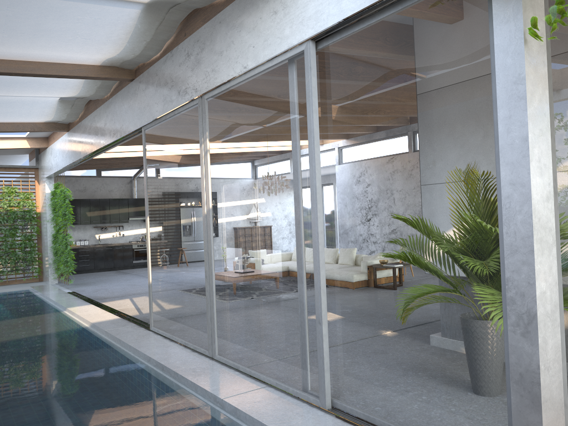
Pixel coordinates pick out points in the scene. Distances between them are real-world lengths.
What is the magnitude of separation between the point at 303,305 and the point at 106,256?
12.9 metres

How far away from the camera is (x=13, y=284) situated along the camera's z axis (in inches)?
510

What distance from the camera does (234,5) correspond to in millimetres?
4498

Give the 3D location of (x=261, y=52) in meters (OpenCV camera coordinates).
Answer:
(-0.19, -1.35, 4.15)

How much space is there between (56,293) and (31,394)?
6.93 meters

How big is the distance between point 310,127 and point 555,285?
195cm

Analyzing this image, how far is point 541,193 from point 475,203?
36 cm

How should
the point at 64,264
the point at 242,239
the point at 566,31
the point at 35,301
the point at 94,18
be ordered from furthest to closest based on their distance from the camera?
the point at 64,264
the point at 35,301
the point at 94,18
the point at 242,239
the point at 566,31

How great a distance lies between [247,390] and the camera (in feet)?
13.5

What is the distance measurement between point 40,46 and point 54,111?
12.8 feet

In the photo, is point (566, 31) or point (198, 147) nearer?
point (566, 31)

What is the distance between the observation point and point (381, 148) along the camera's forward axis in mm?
3196

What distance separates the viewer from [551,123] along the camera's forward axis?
247cm

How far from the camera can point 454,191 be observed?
2.76 m

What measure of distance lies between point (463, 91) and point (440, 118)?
7.9 inches

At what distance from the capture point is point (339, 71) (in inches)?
138

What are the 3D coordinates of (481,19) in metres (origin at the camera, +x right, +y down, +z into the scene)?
(1.04, -1.02, 2.59)

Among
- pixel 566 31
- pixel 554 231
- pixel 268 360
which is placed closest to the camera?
pixel 554 231

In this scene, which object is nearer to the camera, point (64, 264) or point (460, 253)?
point (460, 253)

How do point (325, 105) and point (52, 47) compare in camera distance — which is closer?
point (325, 105)

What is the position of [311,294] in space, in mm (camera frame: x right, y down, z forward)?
(207, 613, 3712)

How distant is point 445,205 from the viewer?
2.81m

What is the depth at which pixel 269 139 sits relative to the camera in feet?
13.5
